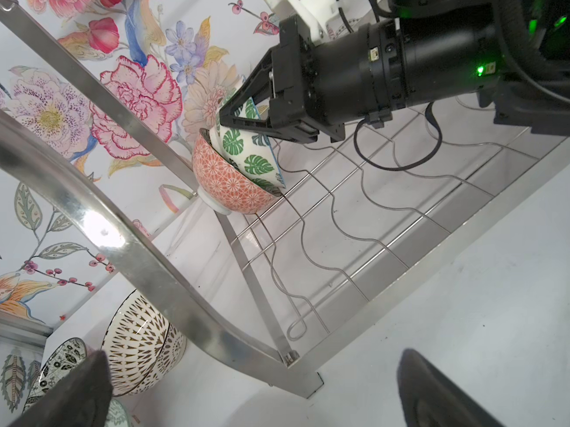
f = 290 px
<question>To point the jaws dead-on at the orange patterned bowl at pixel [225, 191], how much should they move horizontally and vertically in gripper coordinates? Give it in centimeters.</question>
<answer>Move 2.7 cm left and 3.9 cm down.</answer>
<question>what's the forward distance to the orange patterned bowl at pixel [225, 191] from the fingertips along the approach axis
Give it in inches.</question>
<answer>8.3 in or so.</answer>
